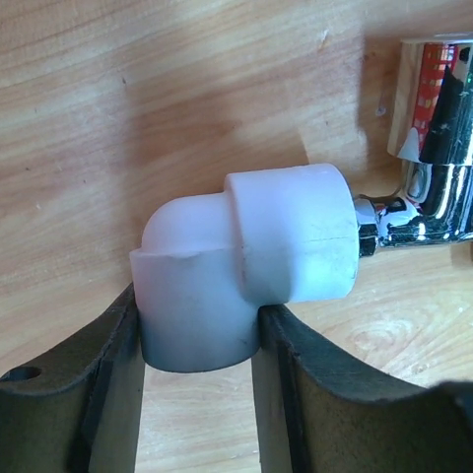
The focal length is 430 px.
If tape were laid horizontally from the left edge of the picture, which would it reach using less tape, the silver faucet or the white fitting?
A. the white fitting
B. the silver faucet
Answer:
A
If every pixel's x is replaced by the image width minus x, which side of the white fitting does the silver faucet land on, right or left?
A. left
B. right
Answer:
A
